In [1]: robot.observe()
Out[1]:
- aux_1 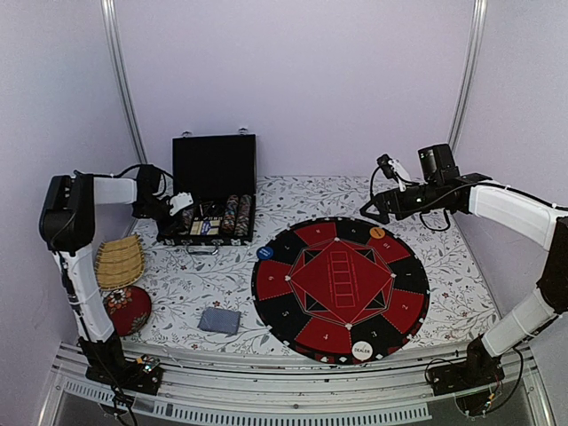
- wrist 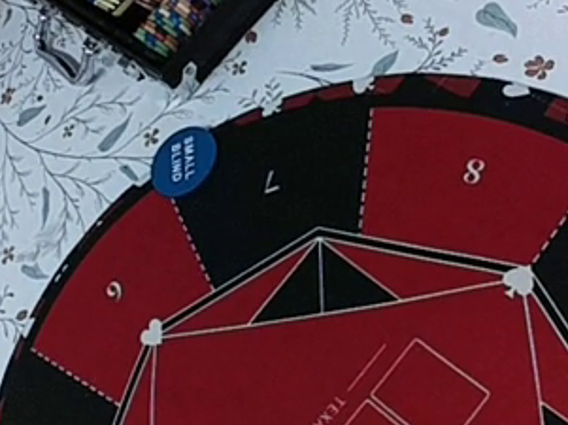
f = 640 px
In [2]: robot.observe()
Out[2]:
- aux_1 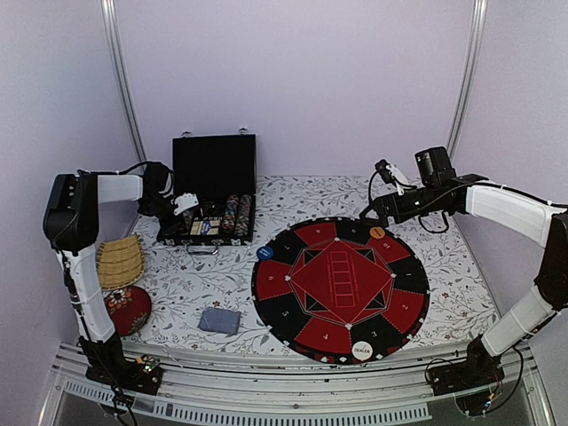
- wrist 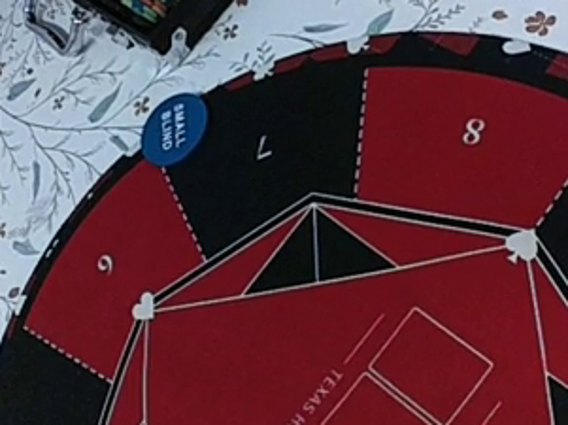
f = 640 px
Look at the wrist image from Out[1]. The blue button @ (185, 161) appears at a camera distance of 40.6 centimetres.
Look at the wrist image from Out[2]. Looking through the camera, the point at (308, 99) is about 35.7 centimetres away.
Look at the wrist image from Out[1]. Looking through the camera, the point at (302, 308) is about 33.1 centimetres away.
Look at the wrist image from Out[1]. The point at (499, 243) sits 30.2 centimetres from the camera.
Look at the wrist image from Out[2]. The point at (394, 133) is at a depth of 32.6 centimetres.
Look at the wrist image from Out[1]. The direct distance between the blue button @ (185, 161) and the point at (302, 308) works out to 13.2 centimetres.
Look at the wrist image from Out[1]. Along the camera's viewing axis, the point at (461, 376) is 28.3 centimetres out.
